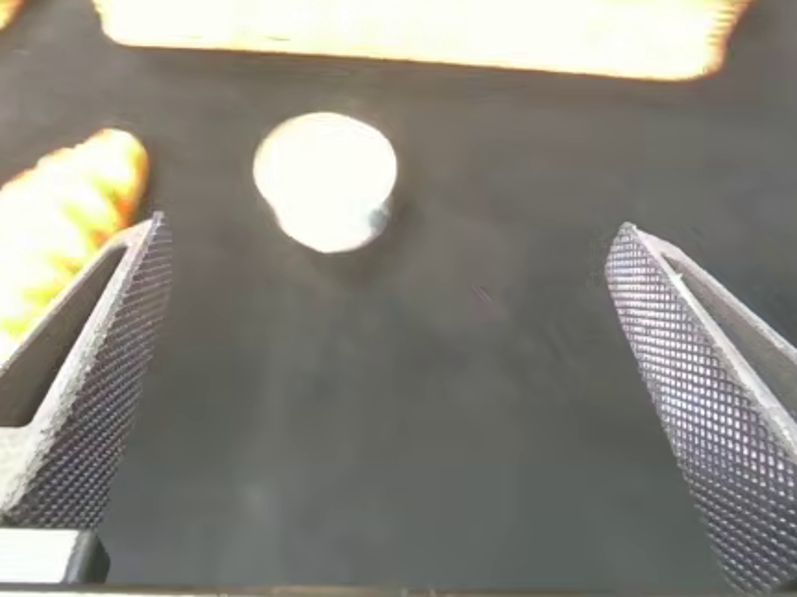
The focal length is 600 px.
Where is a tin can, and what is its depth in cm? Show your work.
Position in the image: (326, 178)
Edges: (324, 113), (324, 252)
Size in pixels = 252 - 113 = 139 px
Real size: about 7.3 cm
Distance = focal length * real size / size in pixels = 600 * 7.3 / 139 = 31.5 cm
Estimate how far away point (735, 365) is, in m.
0.091
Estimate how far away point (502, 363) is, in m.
0.287
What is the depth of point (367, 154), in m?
0.307
